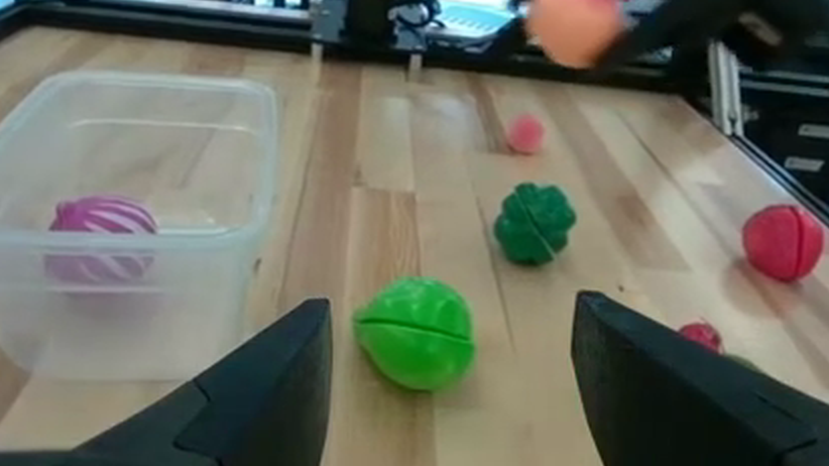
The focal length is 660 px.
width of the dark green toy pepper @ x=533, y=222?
4.3 centimeters
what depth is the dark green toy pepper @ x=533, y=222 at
38.6 centimeters
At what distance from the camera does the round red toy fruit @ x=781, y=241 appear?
41.4 centimeters
